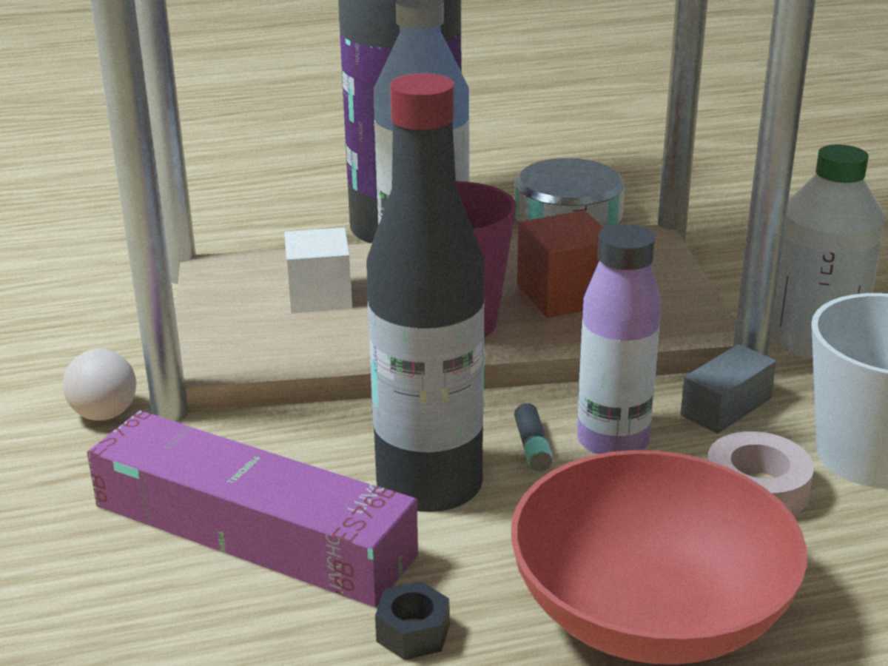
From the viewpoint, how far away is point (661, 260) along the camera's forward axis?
3.014 ft

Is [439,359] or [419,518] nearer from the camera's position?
[439,359]

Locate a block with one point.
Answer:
[557, 260]

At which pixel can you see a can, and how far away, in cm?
[569,190], 98.1 cm

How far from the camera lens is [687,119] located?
3.009 ft

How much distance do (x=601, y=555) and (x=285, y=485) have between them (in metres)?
0.165

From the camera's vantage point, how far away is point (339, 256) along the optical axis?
2.760 feet

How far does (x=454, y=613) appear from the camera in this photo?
634 mm

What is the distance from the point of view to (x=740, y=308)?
0.800 meters

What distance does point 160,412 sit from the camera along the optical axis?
77.5cm

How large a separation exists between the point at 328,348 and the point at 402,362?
16.9 cm

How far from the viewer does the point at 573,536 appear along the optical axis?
0.661 metres

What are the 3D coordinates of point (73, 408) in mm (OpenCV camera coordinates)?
(-219, 44, 766)

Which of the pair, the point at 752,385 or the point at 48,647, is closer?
the point at 48,647

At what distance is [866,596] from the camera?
2.104ft

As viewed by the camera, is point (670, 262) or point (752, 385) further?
point (670, 262)

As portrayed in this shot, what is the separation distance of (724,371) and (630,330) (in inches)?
3.89

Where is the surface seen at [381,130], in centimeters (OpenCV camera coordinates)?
(-4.0, -13.1, 83.9)

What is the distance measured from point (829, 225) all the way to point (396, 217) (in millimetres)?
304
